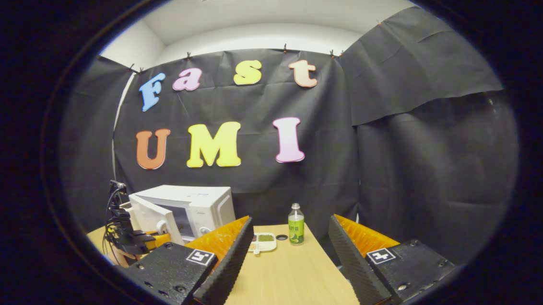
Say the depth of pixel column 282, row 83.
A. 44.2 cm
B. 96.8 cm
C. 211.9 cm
B.
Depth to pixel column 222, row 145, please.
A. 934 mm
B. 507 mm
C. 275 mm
A.
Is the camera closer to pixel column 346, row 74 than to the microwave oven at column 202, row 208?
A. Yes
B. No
B.
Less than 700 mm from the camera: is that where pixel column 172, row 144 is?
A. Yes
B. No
B.
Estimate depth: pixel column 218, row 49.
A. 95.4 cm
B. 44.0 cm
A.
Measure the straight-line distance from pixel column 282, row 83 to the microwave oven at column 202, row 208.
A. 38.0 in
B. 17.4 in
A.
